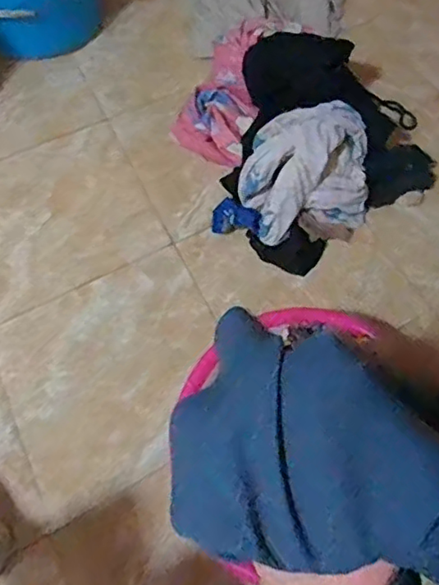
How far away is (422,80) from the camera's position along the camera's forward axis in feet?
3.625

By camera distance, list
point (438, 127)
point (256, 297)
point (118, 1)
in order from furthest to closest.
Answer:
point (118, 1), point (438, 127), point (256, 297)

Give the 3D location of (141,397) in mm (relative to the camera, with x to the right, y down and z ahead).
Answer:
(-108, 145, 917)

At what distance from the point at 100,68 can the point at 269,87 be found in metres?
0.369

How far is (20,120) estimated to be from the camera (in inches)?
42.91

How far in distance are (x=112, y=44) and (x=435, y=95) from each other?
66.3 centimetres

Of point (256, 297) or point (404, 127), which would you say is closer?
point (256, 297)

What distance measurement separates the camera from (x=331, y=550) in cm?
27.7

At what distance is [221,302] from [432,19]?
797 millimetres

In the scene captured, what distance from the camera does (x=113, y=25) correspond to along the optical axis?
1240 millimetres

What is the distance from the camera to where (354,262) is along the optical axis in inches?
36.92

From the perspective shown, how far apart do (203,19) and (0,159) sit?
1.532 ft

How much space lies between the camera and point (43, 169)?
1032 mm

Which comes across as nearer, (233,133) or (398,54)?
(233,133)

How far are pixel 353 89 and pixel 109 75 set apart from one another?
471 mm

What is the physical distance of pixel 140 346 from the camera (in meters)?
0.927

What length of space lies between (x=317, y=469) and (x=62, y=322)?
0.704 metres

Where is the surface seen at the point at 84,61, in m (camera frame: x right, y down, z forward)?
(-0.270, -0.465, 1.171)

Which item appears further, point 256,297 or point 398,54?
point 398,54

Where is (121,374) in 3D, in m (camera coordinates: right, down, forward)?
(-0.137, 0.112, 0.918)

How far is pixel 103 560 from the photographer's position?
790 millimetres

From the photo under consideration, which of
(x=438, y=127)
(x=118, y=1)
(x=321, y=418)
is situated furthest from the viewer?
(x=118, y=1)

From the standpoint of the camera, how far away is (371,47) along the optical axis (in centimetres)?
111.4
